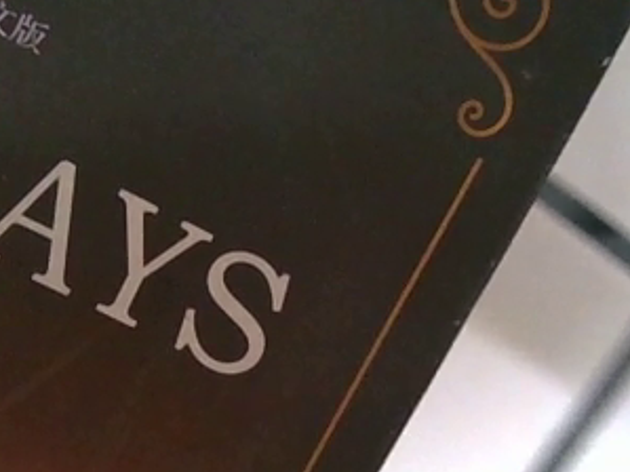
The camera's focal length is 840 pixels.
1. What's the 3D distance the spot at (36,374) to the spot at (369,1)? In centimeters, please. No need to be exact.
Roughly 5 cm.
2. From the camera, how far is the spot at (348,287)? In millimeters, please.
It's 88 mm away.
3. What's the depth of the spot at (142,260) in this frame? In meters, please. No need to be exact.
About 0.09 m.
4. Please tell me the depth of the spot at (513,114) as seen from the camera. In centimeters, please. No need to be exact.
I'd estimate 9 cm.
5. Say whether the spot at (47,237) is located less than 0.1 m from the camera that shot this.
yes
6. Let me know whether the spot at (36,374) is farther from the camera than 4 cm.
yes
